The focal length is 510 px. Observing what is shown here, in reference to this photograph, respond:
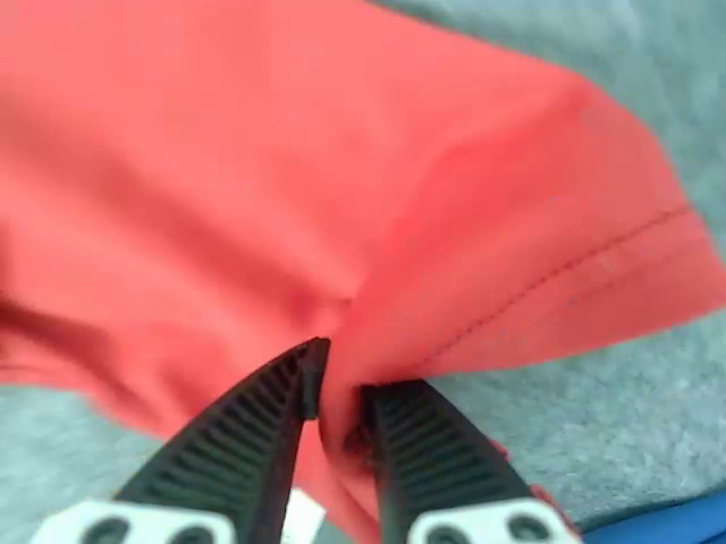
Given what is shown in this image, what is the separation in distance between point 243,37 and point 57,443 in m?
0.152

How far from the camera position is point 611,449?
187 millimetres

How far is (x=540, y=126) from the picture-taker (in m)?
0.133

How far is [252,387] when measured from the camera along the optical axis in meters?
0.109

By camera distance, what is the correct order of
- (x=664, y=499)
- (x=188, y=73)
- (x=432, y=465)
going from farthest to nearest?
(x=664, y=499) → (x=188, y=73) → (x=432, y=465)

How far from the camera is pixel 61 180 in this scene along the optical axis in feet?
0.453

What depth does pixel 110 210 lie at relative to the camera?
0.463ft

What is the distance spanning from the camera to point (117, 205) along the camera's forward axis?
141mm

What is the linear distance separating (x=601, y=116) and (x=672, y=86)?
0.027 meters

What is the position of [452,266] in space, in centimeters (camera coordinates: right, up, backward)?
(2.1, 0.2, -13.7)

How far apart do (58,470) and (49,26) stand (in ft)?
0.488

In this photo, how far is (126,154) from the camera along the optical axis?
0.450ft

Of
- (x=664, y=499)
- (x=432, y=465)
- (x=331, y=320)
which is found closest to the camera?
(x=432, y=465)

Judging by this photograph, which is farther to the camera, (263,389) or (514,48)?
(514,48)

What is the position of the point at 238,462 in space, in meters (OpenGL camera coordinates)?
(-0.023, -0.033, -0.088)

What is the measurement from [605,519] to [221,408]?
0.171 meters

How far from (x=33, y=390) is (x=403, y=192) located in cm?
14.0

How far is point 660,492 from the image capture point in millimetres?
195

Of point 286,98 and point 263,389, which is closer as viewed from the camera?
point 263,389

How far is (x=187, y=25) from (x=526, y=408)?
0.156 metres

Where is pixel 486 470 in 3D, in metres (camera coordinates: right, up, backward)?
(0.019, -0.034, -0.087)

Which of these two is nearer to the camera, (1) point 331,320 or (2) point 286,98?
(2) point 286,98

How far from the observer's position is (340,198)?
141 mm
